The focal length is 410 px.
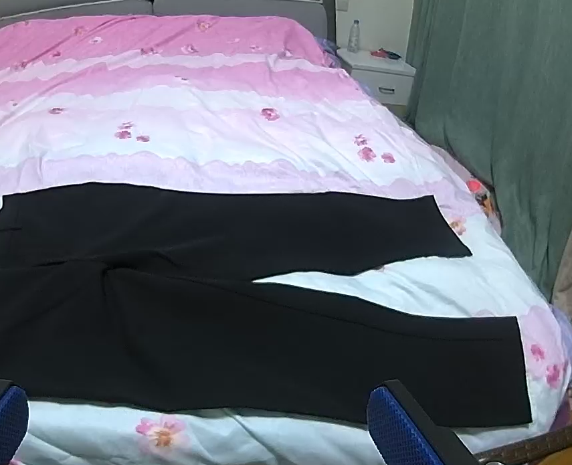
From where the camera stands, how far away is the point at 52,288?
51.0 cm

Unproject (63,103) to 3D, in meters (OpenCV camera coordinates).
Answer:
(-0.603, -0.375, 0.993)

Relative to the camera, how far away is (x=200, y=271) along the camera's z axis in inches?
23.96

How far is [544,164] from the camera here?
1.40m

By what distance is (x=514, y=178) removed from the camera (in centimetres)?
158.4

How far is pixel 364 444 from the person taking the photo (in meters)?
0.46

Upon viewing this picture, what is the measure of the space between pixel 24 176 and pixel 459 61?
74.25 inches

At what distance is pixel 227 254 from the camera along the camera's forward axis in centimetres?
65.1

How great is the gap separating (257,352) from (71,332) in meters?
0.25

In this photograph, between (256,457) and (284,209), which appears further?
(284,209)

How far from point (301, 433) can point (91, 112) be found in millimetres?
910

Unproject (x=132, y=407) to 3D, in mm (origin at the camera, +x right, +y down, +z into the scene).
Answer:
(-171, 203, 423)

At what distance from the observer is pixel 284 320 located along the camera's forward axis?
56.2 centimetres

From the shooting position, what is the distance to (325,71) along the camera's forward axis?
1.34 meters

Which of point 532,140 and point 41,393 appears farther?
point 532,140

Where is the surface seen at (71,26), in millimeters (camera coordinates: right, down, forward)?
(-861, -906, 1429)

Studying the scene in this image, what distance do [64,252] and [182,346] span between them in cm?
26.4

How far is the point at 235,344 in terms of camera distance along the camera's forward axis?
519 millimetres

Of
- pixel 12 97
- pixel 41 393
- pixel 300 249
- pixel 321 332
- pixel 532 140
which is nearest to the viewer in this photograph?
pixel 41 393

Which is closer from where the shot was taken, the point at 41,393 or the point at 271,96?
the point at 41,393

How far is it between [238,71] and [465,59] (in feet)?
3.83

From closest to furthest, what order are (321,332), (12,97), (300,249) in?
1. (321,332)
2. (300,249)
3. (12,97)

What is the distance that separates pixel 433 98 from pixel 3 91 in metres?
1.97
